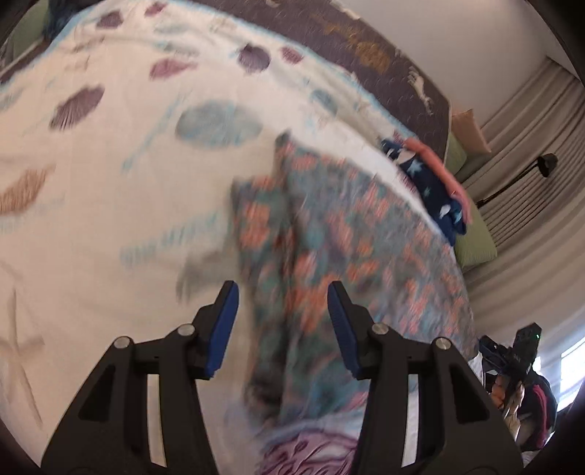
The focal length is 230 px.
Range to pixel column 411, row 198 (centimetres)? About 43.9 cm
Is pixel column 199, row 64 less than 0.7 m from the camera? Yes
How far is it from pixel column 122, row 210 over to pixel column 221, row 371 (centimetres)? About 14.4 cm
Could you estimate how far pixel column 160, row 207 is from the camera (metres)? About 0.161 m
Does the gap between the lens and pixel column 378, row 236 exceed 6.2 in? Yes
